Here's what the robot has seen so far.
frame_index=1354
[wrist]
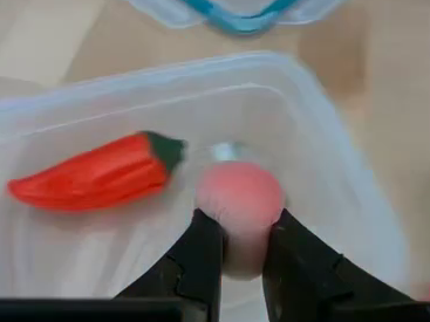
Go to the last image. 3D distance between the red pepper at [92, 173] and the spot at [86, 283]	5.1 cm
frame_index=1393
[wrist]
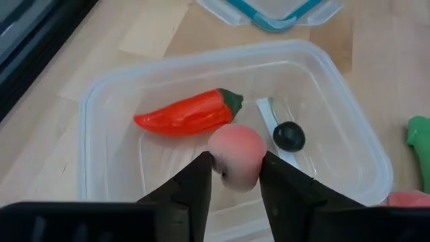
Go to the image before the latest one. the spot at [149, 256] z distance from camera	18.4 cm
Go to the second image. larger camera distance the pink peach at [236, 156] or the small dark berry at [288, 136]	The small dark berry
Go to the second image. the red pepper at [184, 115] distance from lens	16.3 cm
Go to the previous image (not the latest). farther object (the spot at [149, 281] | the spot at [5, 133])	The spot at [5, 133]
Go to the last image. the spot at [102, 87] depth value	14.3 cm
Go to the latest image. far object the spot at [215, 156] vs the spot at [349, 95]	The spot at [349, 95]
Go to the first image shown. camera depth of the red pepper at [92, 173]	17.4 cm
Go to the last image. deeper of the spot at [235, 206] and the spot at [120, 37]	The spot at [120, 37]
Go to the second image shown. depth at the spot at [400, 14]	26.4 cm
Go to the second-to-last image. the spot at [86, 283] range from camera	17.5 cm
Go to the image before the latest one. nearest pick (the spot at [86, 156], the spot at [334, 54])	The spot at [86, 156]
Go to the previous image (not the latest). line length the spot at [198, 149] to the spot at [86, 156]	6.4 cm
